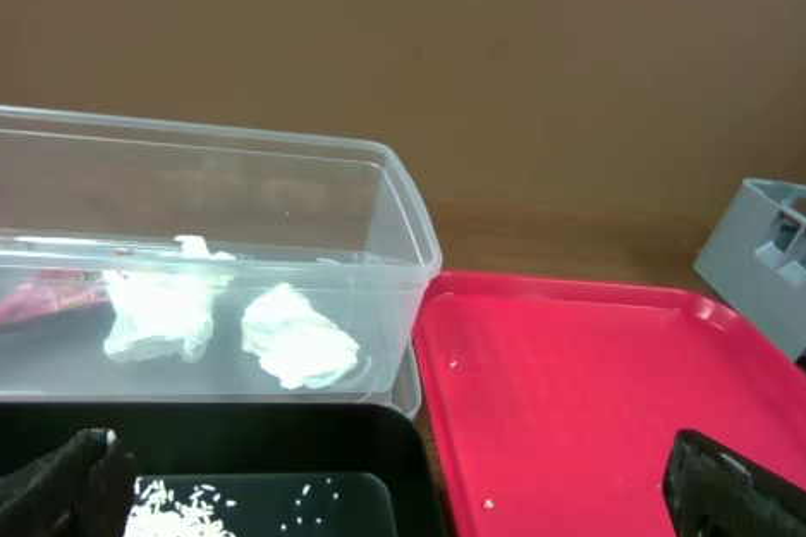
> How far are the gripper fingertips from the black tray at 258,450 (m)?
approx 0.20 meters
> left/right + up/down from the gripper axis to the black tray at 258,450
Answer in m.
Shift 0.07 meters to the left and 0.13 meters down.
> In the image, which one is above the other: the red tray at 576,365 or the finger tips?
The red tray at 576,365 appears above the finger tips in the image.
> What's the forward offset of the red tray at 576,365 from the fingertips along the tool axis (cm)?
26 centimeters or so.
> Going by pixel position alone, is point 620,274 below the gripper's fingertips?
Nope.
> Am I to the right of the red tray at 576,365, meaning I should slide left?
nope
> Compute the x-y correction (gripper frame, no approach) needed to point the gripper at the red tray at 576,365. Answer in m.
The alignment correction needed for the red tray at 576,365 in the tool frame is 0.13 meters to the right and 0.17 meters down.
